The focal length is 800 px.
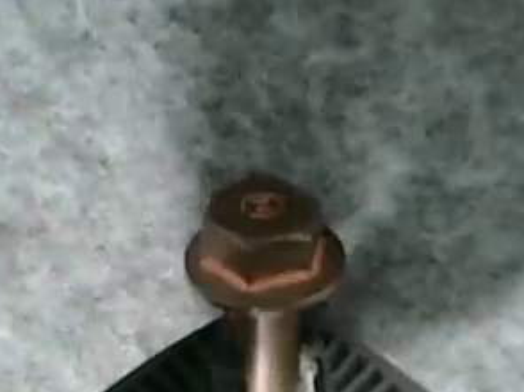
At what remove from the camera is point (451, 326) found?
10.4cm

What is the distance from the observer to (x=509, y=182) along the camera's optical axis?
0.093m

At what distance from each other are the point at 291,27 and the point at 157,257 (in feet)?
0.124

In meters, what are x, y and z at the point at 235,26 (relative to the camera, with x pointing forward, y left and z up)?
(0.092, 0.003, 0.019)

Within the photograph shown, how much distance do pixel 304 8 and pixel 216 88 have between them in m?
0.015

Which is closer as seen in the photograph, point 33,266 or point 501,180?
point 501,180

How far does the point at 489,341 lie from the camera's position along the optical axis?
0.103 metres

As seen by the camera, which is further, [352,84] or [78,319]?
[78,319]

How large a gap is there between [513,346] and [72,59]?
6.7 cm

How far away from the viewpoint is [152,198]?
106 millimetres

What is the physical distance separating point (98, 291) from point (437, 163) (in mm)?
52

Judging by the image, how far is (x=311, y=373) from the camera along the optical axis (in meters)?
0.112

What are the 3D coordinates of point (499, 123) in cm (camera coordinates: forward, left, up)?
(9.0, -2.7, 0.8)

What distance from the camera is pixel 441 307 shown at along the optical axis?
4.05 inches

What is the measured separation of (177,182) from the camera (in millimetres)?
104

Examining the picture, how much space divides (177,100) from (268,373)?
0.040 metres

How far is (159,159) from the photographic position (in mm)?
103

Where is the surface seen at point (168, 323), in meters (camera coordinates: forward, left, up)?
(0.115, 0.013, -0.018)

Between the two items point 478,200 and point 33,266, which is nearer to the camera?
point 478,200

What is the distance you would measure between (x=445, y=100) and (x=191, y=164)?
33mm

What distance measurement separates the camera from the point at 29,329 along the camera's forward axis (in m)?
0.123
